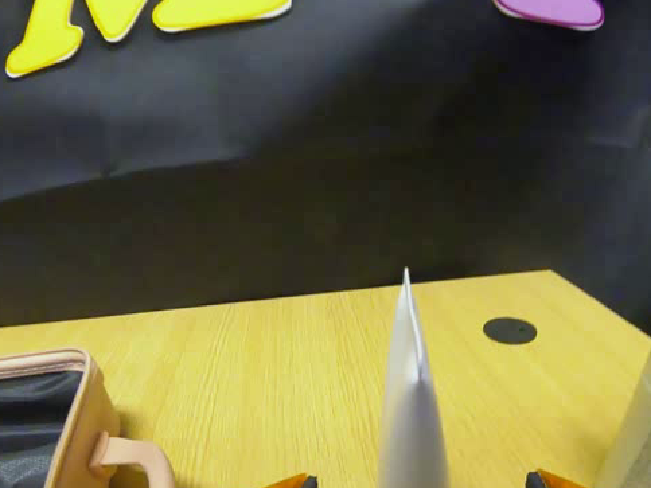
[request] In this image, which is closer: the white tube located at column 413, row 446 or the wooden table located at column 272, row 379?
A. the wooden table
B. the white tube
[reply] B
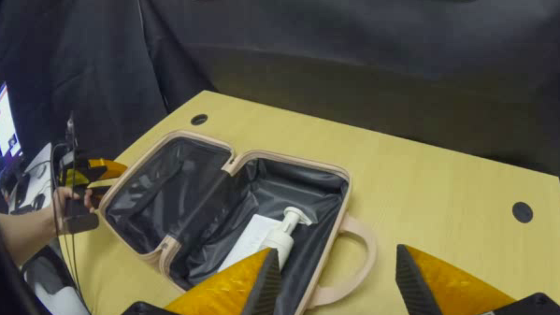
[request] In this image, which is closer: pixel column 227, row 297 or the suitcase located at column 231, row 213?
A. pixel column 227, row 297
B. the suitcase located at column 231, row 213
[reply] A
